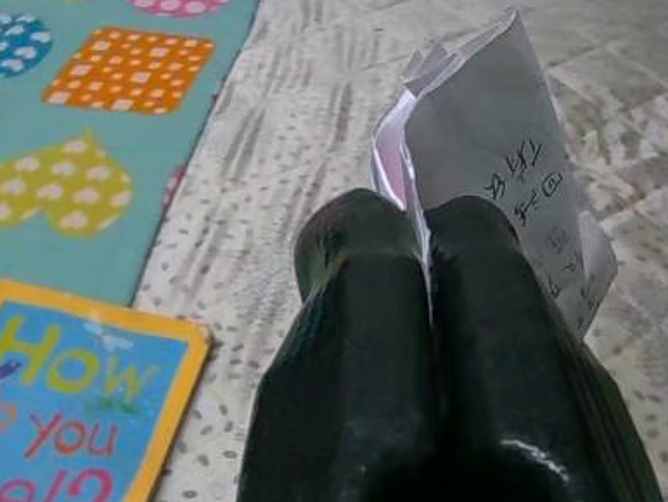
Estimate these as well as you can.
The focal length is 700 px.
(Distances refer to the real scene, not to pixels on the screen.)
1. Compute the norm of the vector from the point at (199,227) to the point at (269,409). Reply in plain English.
The point at (199,227) and the point at (269,409) sit about 50.5 cm from each other.
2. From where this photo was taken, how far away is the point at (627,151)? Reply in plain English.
From where the picture was taken, the point at (627,151) is about 65.5 cm away.
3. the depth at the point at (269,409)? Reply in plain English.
The point at (269,409) has a depth from the camera of 6.8 cm.
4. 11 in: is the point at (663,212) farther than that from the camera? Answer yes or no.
yes
